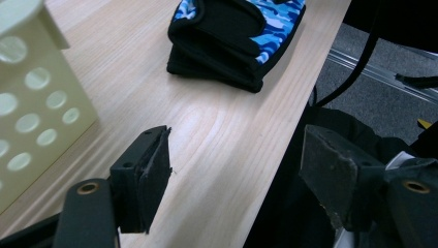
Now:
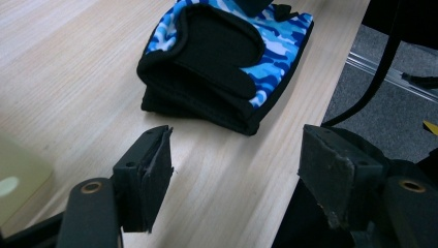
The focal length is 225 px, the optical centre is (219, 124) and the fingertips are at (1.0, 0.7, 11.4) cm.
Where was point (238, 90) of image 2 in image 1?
[246, 49]
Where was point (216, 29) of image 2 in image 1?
[226, 10]
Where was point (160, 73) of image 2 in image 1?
[185, 37]
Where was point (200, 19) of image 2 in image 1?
[213, 1]
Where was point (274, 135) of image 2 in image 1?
[275, 94]
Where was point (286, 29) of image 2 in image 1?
[283, 9]
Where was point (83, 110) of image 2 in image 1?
[118, 73]
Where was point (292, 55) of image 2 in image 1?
[288, 28]
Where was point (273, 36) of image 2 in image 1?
[272, 14]
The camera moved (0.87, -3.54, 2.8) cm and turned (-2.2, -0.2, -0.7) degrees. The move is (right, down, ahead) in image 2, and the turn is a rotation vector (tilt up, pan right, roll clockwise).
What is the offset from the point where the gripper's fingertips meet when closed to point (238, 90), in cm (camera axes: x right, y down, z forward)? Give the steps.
Match in image 1: (246, 49)
Lens distortion: small
With the camera's turn undone = (246, 49) rotated by (2.2, 0.2, 0.7) degrees = (248, 40)
Parallax in y = 40 - 90 = -50 px
Pixels from centre = 40 - 124 = -84 px
Depth = (focal length * move down - pixels from centre * move ahead) / parallax = (225 * (-3.54) - (-84) * 2.8) / (-50) = (-796.5 - (-235.2)) / (-50) = -561.3 / (-50) = 11.2 cm
Right of the camera = (x - centre x) * depth / focal length = (238 - 219) * 11.2 / 225 = 0.9 cm
Down from the camera = (y - centre y) * depth / focal length = (90 - 124) * 11.2 / 225 = -1.7 cm
From the fingertips = (right, down, depth) - fingertips = (0.9, -1.7, 11.2) - (1.0, 0.7, 11.4) = (-0.1, -2.4, -0.2) cm
Between the fingers? no
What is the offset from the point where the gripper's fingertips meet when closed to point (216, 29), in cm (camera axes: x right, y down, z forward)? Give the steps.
Match in image 1: (226, 10)
Lens distortion: small
With the camera's turn undone = (226, 10) rotated by (2.2, 0.2, 0.7) degrees = (228, -1)
Parallax in y = -1 - 29 = -30 px
Pixels from centre = -1 - 124 = -125 px
Depth = (focal length * move down - pixels from centre * move ahead) / parallax = (225 * (-3.54) - (-125) * 2.8) / (-30) = (-796.5 - (-350)) / (-30) = -446.5 / (-30) = 14.9 cm
Right of the camera = (x - centre x) * depth / focal length = (216 - 219) * 14.9 / 225 = -0.2 cm
Down from the camera = (y - centre y) * depth / focal length = (29 - 124) * 14.9 / 225 = -6.3 cm
From the fingertips = (right, down, depth) - fingertips = (-0.2, -6.3, 14.9) - (1.0, 0.7, 11.4) = (-1.2, -7.0, 3.5) cm
Between the fingers? no
